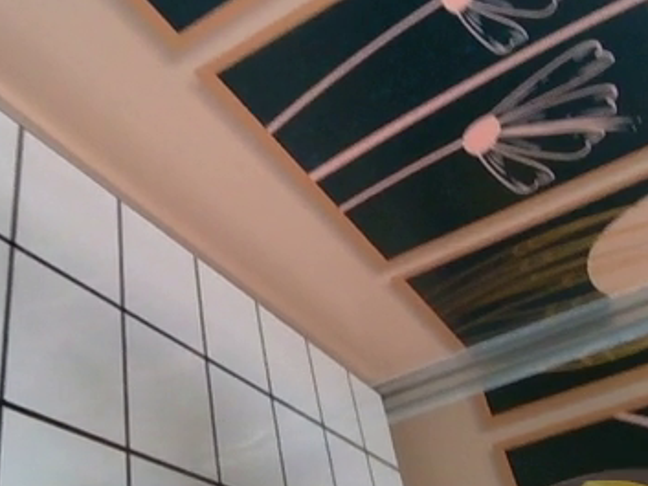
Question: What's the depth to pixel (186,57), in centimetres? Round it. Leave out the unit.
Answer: 49

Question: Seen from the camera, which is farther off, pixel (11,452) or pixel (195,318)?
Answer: pixel (195,318)

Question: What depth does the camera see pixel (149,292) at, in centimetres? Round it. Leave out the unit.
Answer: 52

